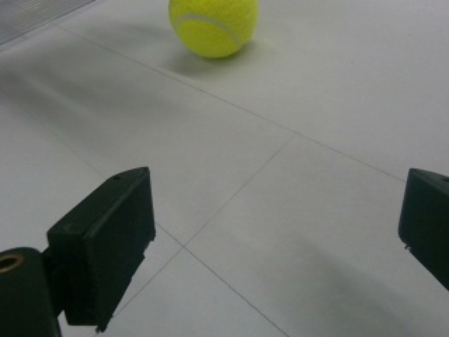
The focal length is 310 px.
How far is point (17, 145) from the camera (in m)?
0.21
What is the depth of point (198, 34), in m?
0.22
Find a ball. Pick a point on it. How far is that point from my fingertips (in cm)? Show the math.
Where the fingertips would meet: pixel (272, 186), depth ~ 11.2 cm
Ball: pixel (213, 25), depth ~ 21.0 cm
Ahead = object depth - fingertip depth = 21.0 - 11.2 = 9.8 cm
Right of the fingertips ~ -3.2 cm
Down from the fingertips ~ -10.5 cm
Total distance = sqrt(ahead**2 + right**2 + down**2) = sqrt(9.8**2 + (-3.2)**2 + (-10.5)**2) = 14.7 cm
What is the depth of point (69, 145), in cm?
20.5
